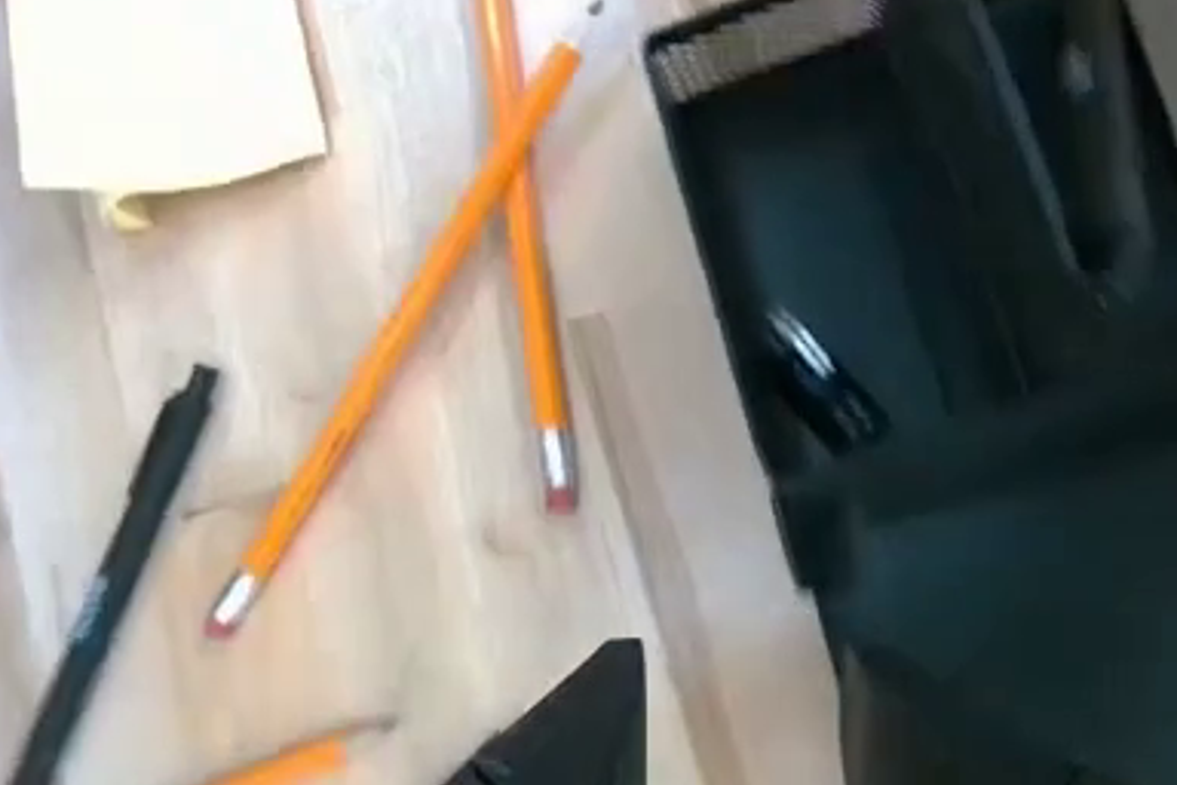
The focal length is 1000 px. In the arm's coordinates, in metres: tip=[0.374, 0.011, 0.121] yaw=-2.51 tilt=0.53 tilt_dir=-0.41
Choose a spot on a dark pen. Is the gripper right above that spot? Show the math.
Dark pen: pixel (185, 415)
Where the gripper would land: (869, 651)
Gap right in the picture ≈ -0.185 m
Gap up in the picture ≈ 0.062 m
Picture right, in the arm's axes = (cos(yaw), sin(yaw)) = (cos(-2.51), sin(-2.51)) = (-0.807, -0.590)
Picture up, in the arm's axes = (-sin(yaw), cos(yaw)) = (0.590, -0.807)
Move = gap right × picture right + gap up × picture up = -0.185 × (-0.807, -0.590) + 0.062 × (0.590, -0.807) = (0.186, 0.059) m
Goal = tip + move = (0.374, 0.011) + (0.186, 0.059) = (0.560, 0.070) m
Distance to move = √(0.186² + 0.059²) = 0.195 m
Lined up (within 0.02 m)? 0.195 ≥ 0.02, so no
